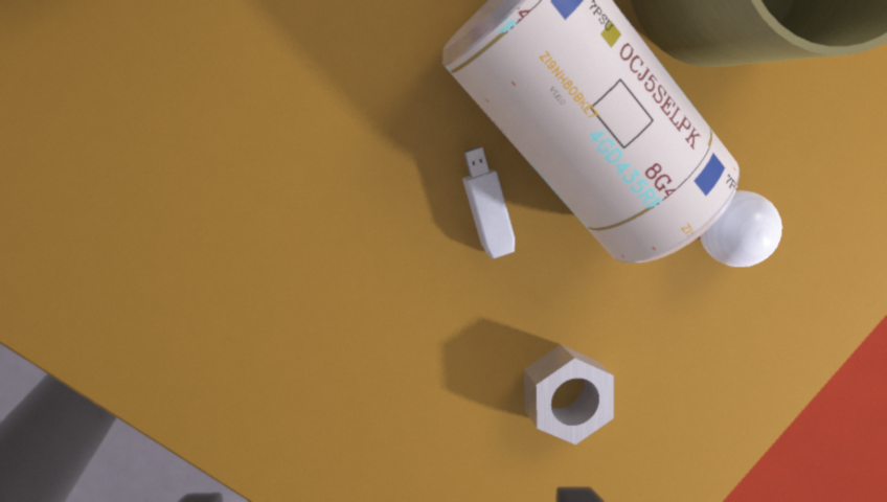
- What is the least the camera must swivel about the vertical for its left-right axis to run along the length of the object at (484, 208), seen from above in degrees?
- 73°
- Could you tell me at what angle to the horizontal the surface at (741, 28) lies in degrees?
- 90°
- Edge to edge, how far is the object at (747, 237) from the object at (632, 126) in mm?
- 18 millimeters
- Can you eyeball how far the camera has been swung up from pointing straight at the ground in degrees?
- 16°
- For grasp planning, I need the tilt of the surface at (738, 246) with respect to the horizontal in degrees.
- 36°
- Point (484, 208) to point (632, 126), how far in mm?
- 80 millimeters
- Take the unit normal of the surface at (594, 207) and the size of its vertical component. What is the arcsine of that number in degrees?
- 30°
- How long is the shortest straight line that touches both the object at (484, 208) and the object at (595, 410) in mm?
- 57 millimeters
